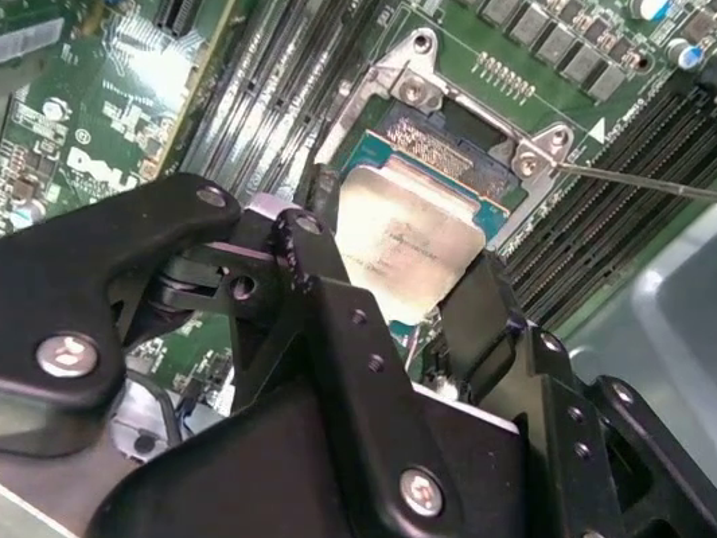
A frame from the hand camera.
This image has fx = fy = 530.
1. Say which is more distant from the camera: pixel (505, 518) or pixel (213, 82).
Pixel (213, 82).
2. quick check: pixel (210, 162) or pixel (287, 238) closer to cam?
Pixel (287, 238).
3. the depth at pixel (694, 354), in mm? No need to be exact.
171 millimeters.
